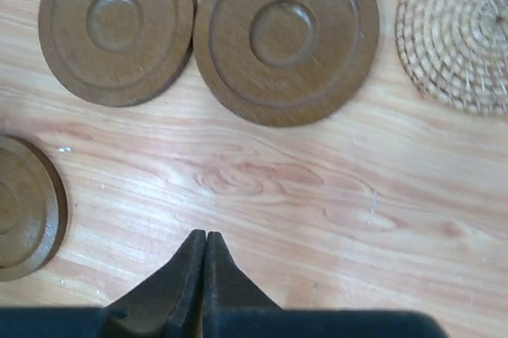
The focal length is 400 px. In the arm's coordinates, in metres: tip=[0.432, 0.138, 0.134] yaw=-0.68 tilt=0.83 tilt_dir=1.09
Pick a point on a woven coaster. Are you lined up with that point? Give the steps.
Woven coaster: pixel (476, 17)
Spot straight below the gripper: (250, 210)
Gap right in the picture ≈ 0.126 m
Gap up in the picture ≈ 0.111 m
Picture right, in the arm's axes = (cos(yaw), sin(yaw)) = (cos(-0.68), sin(-0.68)) = (0.778, -0.629)
Picture up, in the arm's axes = (-sin(yaw), cos(yaw)) = (0.629, 0.778)
Move = gap right × picture right + gap up × picture up = 0.126 × (0.778, -0.629) + 0.111 × (0.629, 0.778) = (0.168, 0.007) m
Target = tip + move = (0.432, 0.138) + (0.168, 0.007) = (0.600, 0.145) m
Length of the move = √(0.168² + 0.007²) = 0.168 m
Lined up (within 0.02 m)? 0.168 ≥ 0.02, so no
